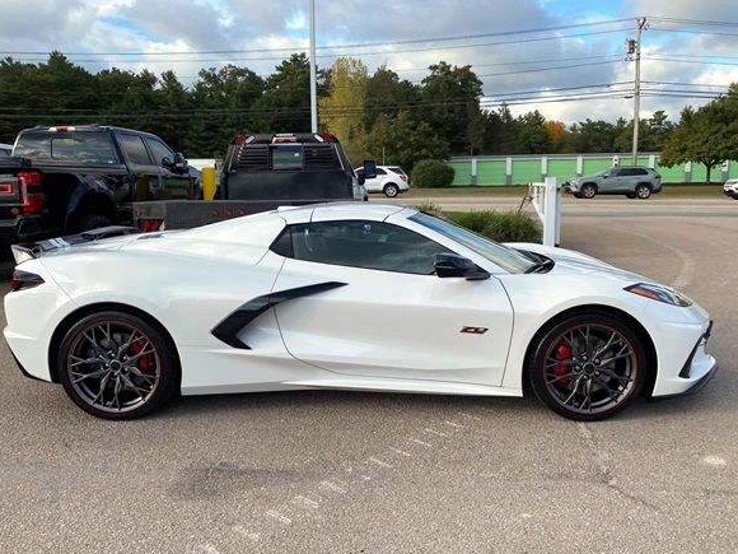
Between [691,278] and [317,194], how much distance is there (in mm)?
5480

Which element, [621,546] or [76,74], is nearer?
[621,546]

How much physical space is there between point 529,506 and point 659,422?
1394mm

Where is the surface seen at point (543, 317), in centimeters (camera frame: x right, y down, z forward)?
(106, 25, 383)

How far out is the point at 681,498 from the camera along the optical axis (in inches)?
121

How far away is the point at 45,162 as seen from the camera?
29.7 feet

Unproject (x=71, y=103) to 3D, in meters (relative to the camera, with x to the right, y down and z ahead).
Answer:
(-36.44, -21.23, 76.58)

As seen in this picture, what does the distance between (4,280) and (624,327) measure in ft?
28.1

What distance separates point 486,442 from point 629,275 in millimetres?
1558

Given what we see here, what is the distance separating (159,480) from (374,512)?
1158mm

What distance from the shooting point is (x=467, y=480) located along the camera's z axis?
3263 millimetres

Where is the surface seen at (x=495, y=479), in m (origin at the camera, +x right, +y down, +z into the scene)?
(0.65, 1.04, 3.27)

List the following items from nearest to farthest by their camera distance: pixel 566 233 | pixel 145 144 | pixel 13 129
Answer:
pixel 145 144 < pixel 566 233 < pixel 13 129

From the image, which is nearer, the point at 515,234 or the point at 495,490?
the point at 495,490

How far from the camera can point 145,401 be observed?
4.02 m

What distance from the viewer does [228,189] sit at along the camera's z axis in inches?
357

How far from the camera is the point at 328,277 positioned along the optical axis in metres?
3.97

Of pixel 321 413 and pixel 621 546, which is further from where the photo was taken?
pixel 321 413

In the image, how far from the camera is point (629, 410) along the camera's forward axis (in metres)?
4.11

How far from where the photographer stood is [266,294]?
3942mm

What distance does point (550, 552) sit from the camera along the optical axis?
8.73 feet

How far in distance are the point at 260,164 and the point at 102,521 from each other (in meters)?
6.79

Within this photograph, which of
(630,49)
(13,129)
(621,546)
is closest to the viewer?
(621,546)
